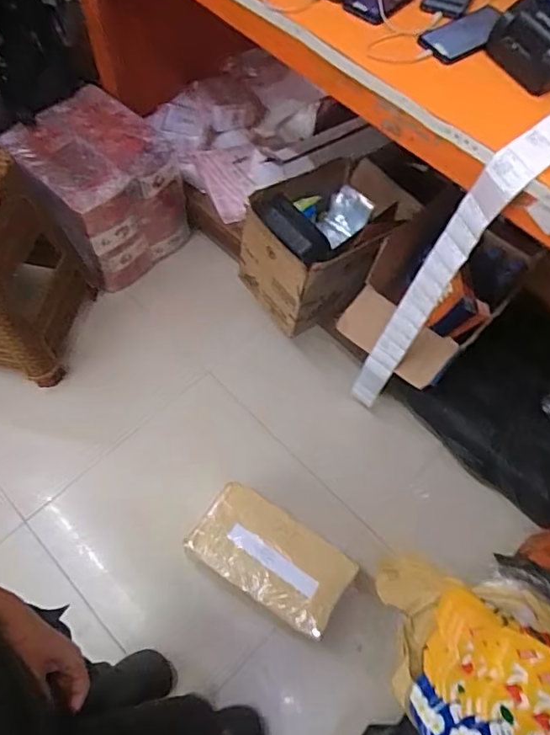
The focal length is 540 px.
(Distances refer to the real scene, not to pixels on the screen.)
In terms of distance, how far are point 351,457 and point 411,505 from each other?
0.655 ft

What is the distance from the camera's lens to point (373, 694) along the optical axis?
1160 mm

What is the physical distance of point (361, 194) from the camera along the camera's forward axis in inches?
57.05

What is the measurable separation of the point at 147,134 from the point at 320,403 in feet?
2.916

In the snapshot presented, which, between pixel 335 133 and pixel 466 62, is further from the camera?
pixel 335 133

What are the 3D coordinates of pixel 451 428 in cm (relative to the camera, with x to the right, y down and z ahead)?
(45.4, 15.7, 140.5)

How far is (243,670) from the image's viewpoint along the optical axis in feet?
4.077

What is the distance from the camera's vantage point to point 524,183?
75.4 cm

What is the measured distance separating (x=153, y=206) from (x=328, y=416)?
772 mm

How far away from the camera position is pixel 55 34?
147.6 cm

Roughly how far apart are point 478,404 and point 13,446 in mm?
1224

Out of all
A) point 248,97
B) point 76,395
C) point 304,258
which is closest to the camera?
point 304,258

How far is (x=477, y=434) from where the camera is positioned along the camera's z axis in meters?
1.372

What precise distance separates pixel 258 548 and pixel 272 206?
719 mm

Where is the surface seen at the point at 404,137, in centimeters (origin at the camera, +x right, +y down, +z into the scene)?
(20.9, -37.0, 88.2)

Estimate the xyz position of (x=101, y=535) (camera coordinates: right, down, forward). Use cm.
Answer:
(-44.9, 43.3, 139.6)

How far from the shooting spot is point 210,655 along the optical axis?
126.6 cm

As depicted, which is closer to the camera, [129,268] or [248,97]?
[129,268]

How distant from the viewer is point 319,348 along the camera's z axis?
5.113 ft

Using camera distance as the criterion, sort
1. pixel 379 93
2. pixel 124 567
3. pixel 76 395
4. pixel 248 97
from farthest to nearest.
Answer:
pixel 248 97 → pixel 76 395 → pixel 124 567 → pixel 379 93

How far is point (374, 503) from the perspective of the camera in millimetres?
1451

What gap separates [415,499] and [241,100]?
1395 millimetres
